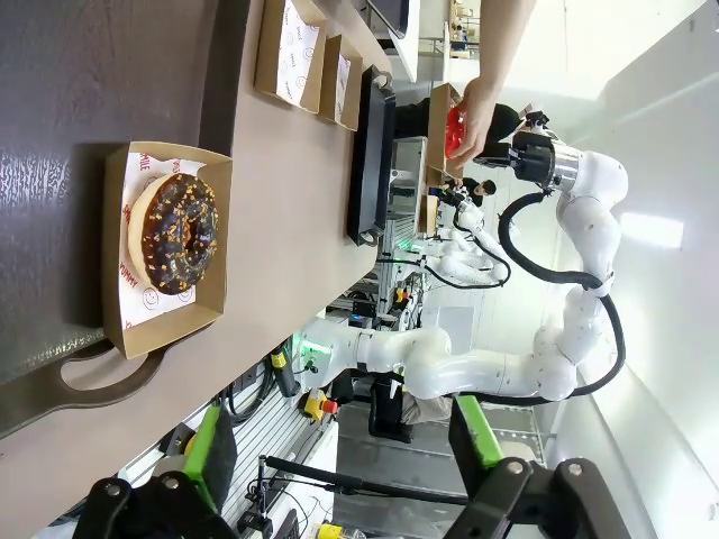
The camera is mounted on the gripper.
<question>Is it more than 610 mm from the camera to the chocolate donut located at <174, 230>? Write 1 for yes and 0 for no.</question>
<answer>0</answer>
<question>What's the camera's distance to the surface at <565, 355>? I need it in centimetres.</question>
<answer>It's roughly 77.1 cm from the lens.</answer>
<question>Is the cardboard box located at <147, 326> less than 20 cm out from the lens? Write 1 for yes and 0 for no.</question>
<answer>0</answer>
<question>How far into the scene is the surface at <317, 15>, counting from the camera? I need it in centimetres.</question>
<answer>It's roughly 47.5 cm from the lens.</answer>
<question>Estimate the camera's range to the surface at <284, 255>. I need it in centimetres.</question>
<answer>About 57.8 cm from the camera.</answer>
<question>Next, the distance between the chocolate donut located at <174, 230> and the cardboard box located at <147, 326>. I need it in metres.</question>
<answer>~0.082 m</answer>
